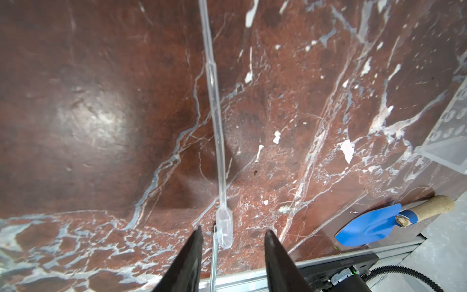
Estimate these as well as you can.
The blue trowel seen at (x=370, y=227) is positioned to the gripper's right.
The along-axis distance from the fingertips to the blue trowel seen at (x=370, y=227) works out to 8.4 centimetres.
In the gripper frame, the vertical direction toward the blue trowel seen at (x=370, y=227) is down.
